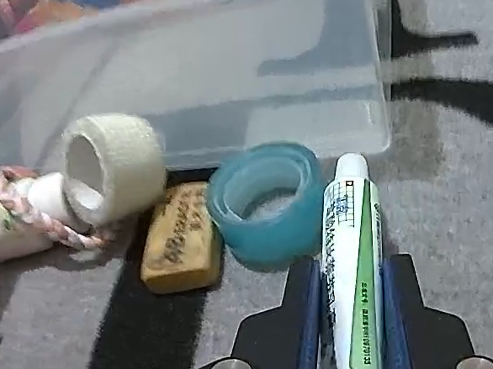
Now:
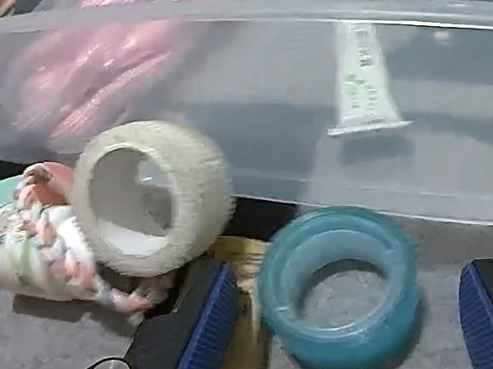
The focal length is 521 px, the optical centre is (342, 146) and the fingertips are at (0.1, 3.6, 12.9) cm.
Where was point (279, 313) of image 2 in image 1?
[224, 218]
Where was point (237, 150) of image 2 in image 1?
[169, 130]
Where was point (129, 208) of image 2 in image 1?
[92, 179]
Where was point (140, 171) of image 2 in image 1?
[95, 152]
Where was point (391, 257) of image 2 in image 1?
[300, 169]
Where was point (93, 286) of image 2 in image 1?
[66, 233]
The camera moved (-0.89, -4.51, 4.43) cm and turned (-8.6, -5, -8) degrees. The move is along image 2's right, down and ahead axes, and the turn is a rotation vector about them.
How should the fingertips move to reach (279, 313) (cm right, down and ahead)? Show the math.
Same point in image 1: (224, 218)
Lens distortion: small
With the camera's turn undone = (224, 218) rotated by (8.6, 5, 8) degrees = (268, 125)
Disparity in y = 125 - 313 = -188 px
Pixels from centre = 125 - 146 = -21 px
Depth = (focal length * move down - pixels from centre * move ahead) / disparity = (521 * (-4.51) - (-21) * 4.43) / (-188) = (-2349.71 - (-93.03)) / (-188) = -2256.68 / (-188) = 12.0 cm
Right of the camera: about -1.5 cm
Down from the camera: about 4.0 cm
Offset = (right, down, depth) - fingertips = (-1.5, 4.0, 12.0) - (0.1, 3.6, 12.9) = (-1.6, 0.4, -0.9) cm
Between the fingers? yes
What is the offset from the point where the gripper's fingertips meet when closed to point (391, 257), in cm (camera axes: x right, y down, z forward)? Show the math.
Same point in image 1: (300, 169)
Lens distortion: small
With the camera's turn undone = (300, 169) rotated by (8.6, 5, 8) degrees = (348, 88)
Disparity in y = 88 - 257 = -169 px
Pixels from centre = 88 - 146 = -58 px
Depth = (focal length * move down - pixels from centre * move ahead) / disparity = (521 * (-4.51) - (-58) * 4.43) / (-169) = (-2349.71 - (-256.94)) / (-169) = -2092.77 / (-169) = 12.4 cm
Right of the camera = (x - centre x) * depth / focal length = (391 - 342) * 12.4 / 521 = 1.2 cm
Down from the camera = (y - centre y) * depth / focal length = (257 - 146) * 12.4 / 521 = 2.6 cm
Offset = (right, down, depth) - fingertips = (1.2, 2.6, 12.4) - (0.1, 3.6, 12.9) = (1.1, -1.0, -0.5) cm
Between the fingers? maybe
